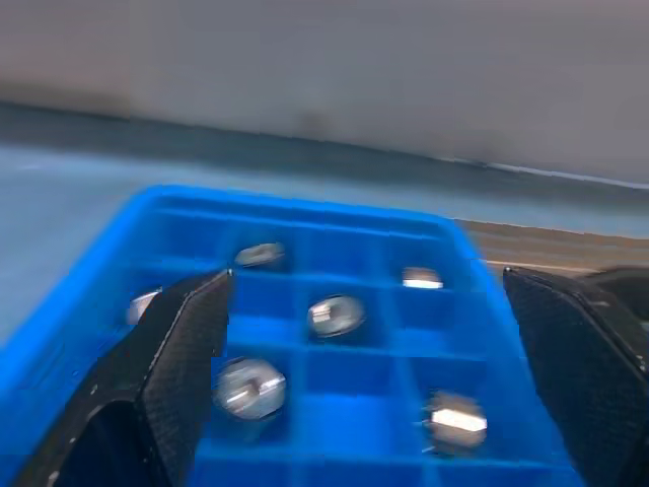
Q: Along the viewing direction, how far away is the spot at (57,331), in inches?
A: About 6.6 in.
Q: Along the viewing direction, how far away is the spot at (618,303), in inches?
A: About 2.9 in.
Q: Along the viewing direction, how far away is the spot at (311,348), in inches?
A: About 7.9 in.
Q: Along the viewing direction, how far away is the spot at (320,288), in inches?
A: About 9.7 in.
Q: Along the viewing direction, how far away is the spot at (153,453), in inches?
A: About 2.4 in.
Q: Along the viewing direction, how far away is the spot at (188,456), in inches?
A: About 2.8 in.
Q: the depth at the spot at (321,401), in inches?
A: About 7.8 in.
